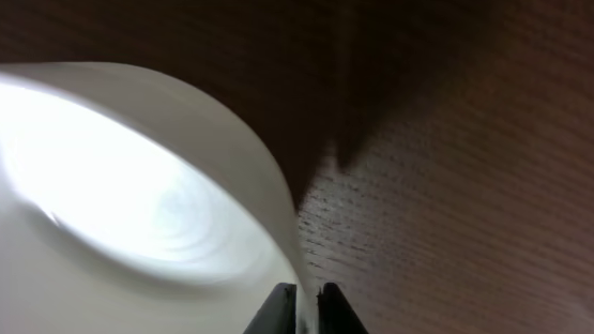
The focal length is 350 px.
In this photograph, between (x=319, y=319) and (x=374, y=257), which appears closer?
(x=319, y=319)

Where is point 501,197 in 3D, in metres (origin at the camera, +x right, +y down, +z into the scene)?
(0.065, 0.010, 0.108)

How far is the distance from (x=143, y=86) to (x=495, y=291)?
143mm

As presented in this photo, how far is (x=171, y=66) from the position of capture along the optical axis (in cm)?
9.7

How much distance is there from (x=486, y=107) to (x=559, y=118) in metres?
0.020

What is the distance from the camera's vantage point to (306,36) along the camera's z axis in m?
0.089

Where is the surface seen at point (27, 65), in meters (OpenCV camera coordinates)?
(-0.077, -0.029, 0.101)

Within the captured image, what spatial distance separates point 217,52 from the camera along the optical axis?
0.308 feet

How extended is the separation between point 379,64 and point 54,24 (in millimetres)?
87

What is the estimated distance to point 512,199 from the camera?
108 millimetres

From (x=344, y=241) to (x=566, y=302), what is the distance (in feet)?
0.298

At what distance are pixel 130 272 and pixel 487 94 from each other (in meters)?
0.139

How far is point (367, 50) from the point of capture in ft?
0.294

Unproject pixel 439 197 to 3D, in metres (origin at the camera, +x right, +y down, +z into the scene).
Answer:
(0.046, 0.010, 0.110)

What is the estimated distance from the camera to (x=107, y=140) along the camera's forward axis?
108 mm

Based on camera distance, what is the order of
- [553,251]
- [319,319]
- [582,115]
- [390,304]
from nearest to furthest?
[319,319], [582,115], [553,251], [390,304]

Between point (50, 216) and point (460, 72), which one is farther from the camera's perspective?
point (50, 216)

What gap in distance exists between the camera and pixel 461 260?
0.123 m

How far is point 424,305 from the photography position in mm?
138

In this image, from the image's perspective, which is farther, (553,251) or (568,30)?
(553,251)

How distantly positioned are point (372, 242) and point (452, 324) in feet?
0.190

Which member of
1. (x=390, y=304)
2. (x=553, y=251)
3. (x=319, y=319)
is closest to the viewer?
(x=319, y=319)

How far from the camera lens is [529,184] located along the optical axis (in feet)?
0.344
